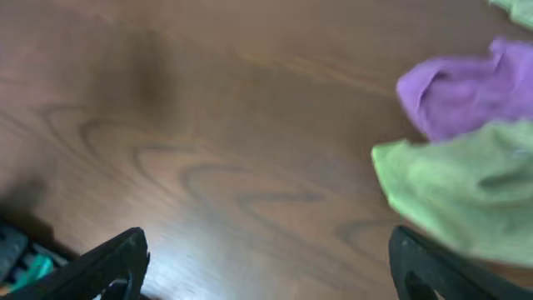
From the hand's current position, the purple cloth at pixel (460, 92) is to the right.
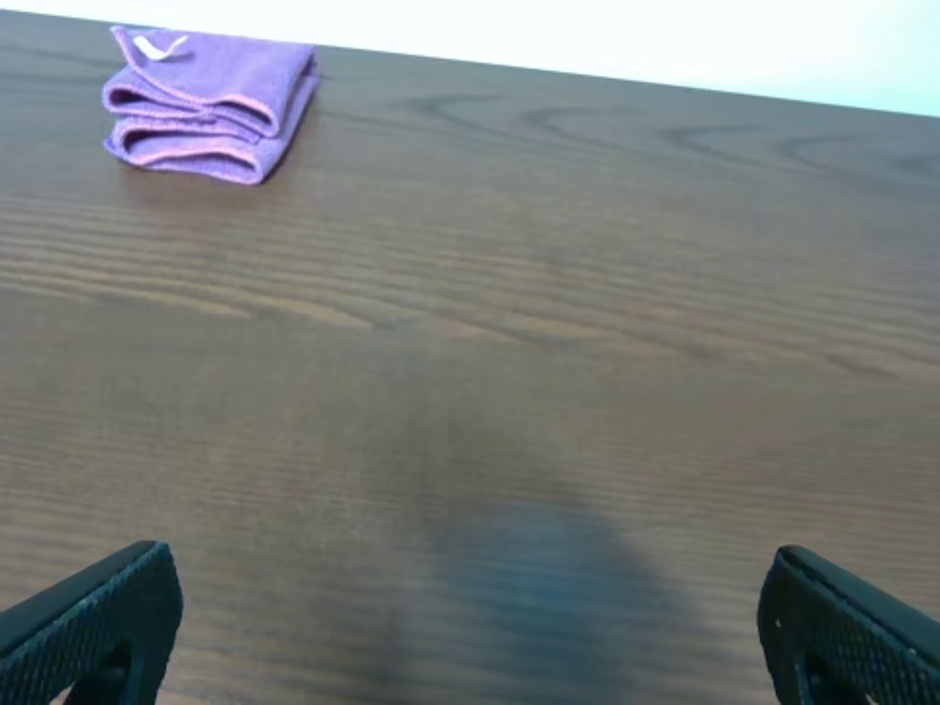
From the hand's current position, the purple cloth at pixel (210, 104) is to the left.
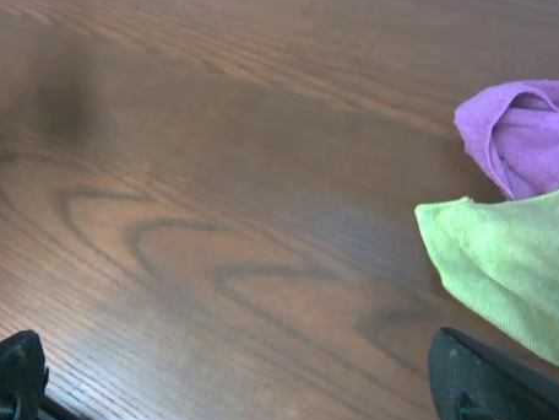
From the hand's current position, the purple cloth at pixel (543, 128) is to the right.
